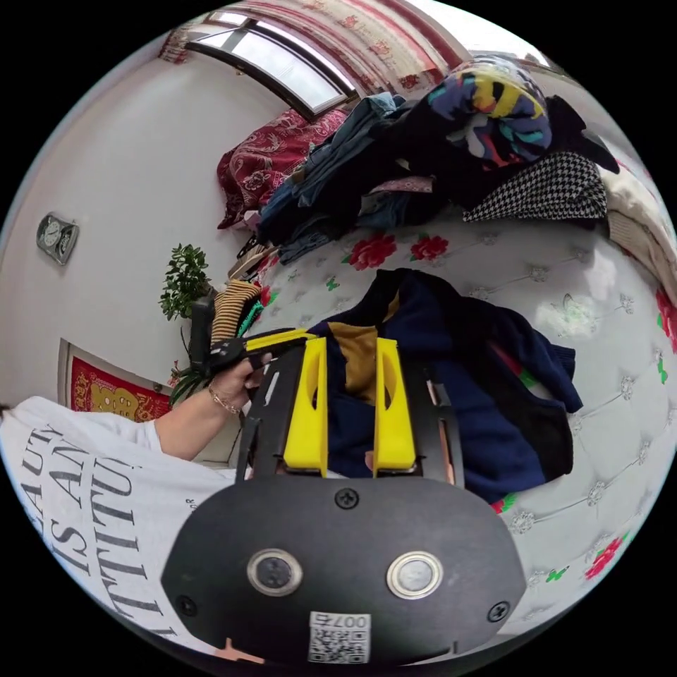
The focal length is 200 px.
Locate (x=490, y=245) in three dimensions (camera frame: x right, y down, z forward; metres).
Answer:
(0.293, -0.195, 0.289)

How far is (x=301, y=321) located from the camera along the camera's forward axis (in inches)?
21.95

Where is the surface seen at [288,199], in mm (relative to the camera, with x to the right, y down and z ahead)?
(-181, -516, 575)

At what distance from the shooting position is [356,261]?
0.516m

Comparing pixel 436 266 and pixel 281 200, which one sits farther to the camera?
pixel 281 200

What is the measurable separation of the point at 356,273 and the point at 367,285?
0.066 metres

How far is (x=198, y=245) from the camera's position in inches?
45.43

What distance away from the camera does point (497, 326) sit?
224 mm

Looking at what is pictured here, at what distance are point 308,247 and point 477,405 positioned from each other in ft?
2.443

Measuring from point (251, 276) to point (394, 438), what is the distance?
46.84 inches

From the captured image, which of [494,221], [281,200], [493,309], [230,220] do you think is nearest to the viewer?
[493,309]

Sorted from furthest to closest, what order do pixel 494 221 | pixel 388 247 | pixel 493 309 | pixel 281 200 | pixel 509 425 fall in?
pixel 281 200
pixel 388 247
pixel 494 221
pixel 493 309
pixel 509 425

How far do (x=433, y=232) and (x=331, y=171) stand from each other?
28.2 centimetres

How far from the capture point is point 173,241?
1028 mm

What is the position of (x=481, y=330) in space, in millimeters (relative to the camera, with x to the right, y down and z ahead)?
(194, -21, 231)

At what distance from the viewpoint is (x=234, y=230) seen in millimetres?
1271

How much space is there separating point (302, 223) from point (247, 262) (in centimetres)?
57.7

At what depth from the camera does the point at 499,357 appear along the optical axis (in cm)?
22.1

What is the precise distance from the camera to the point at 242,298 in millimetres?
716

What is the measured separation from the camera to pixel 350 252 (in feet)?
1.815

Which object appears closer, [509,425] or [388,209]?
[509,425]

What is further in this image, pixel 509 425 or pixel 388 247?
pixel 388 247

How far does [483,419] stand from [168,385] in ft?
5.853
